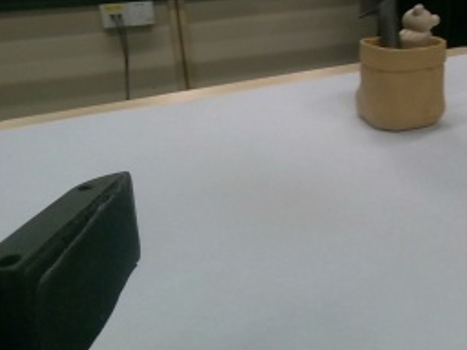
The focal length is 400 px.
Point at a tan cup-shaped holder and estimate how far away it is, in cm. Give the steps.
Position in the image: (400, 101)
Endpoints: (362, 82), (442, 84)
Span in pixels = √((442 - 362)² + (84 - 82)²) = 80 px
Real span ≈ 7.3 cm
Distance from the camera = focal length · real span / span in pixels = 400 · 7.3 / 80 = 36.5 cm
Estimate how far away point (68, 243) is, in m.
0.07
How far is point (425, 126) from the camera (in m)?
0.38
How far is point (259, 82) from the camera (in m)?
0.58
